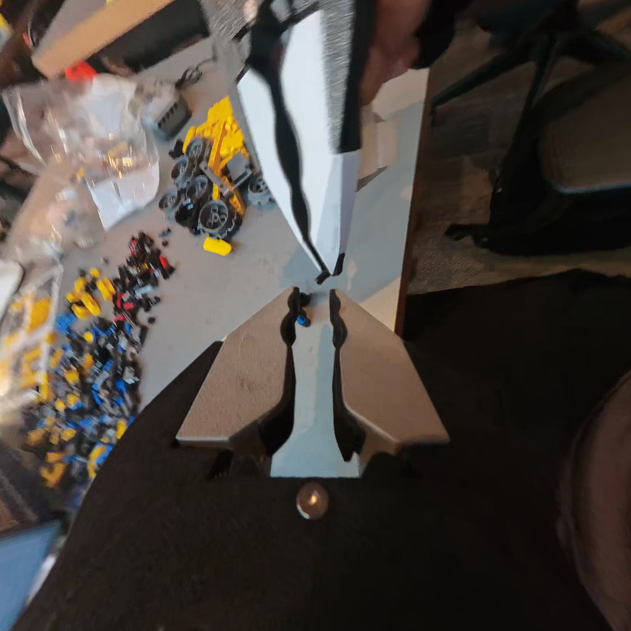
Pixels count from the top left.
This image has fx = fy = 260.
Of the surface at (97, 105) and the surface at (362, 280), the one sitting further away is the surface at (97, 105).
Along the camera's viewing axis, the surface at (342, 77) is 9.0 centimeters out.
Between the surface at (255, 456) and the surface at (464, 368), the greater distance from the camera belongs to the surface at (464, 368).
